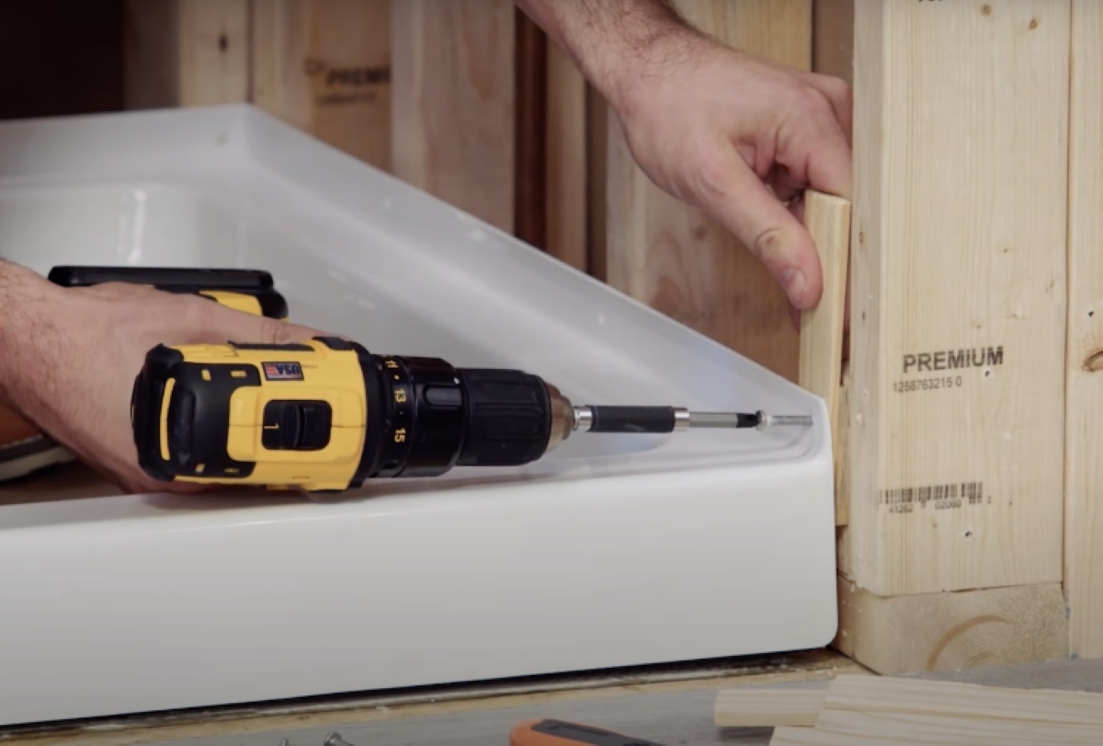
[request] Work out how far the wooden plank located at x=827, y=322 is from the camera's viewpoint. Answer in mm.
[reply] 1065
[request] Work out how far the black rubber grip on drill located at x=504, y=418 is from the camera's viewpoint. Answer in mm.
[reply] 996
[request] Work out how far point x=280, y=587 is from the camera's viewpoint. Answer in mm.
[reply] 969
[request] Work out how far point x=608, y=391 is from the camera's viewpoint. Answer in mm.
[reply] 1165
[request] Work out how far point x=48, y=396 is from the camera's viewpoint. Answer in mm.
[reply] 1081
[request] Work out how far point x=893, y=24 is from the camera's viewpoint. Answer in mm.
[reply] 999
